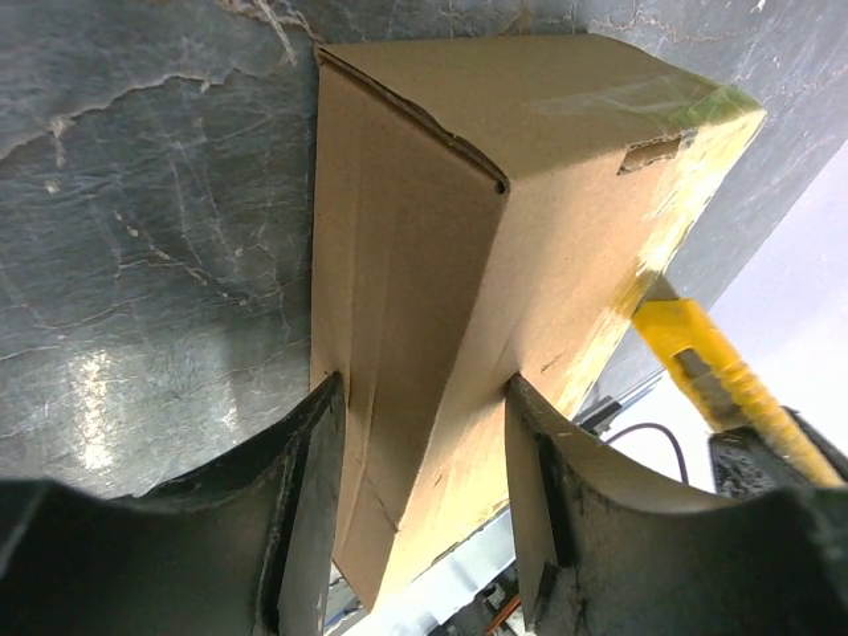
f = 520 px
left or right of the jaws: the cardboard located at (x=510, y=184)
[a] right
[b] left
a
